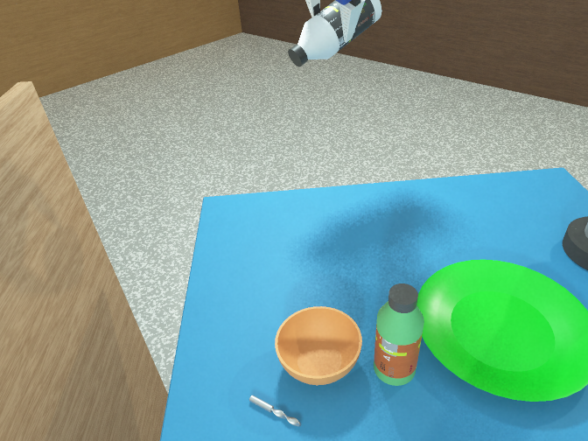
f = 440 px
How much extra distance from the camera does the surface at (382,195) have compared with the bottle at (398,336)? Round it. Write numbers in words.
Thirty-six centimetres
Between the plate at (509,330) and the surface at (58,225), which is nearer the lens?
The plate at (509,330)
Depth of the surface at (393,200) from the viewer? Round it. Write numbers in words.
Eighty centimetres
which one closer to camera, the surface at (147,281) or the bowl at (318,345)?
The bowl at (318,345)
What is the true 3D distance from the plate at (509,330) to the bowl at (318,345)? Round it. Write numbers in words.
Twenty-five centimetres
At what distance from the camera does the surface at (438,173) appear? Round it. Write numbers in words.
Two hundred twenty-six centimetres
